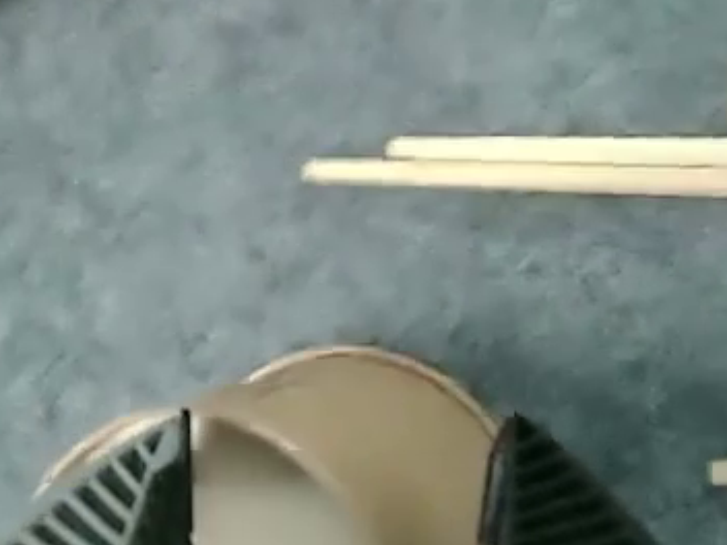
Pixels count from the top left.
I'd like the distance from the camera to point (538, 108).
18.8 cm
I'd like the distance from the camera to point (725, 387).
18.7 cm
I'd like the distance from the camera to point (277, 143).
20.2 cm
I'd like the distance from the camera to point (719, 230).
18.3 cm
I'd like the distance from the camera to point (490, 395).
19.6 cm
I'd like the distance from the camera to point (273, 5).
19.7 cm
